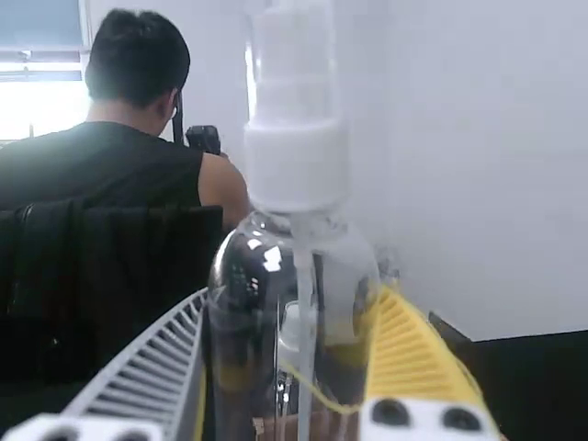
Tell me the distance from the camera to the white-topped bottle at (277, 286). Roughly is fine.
~10 centimetres.
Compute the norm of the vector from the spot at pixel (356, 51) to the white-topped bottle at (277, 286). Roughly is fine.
~183 centimetres.
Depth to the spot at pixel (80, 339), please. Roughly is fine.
~55 centimetres.
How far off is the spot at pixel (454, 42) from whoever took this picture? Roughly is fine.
~122 centimetres.
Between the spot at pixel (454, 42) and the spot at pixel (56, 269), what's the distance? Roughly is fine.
~119 centimetres.
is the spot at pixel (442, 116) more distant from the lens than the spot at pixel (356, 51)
No.
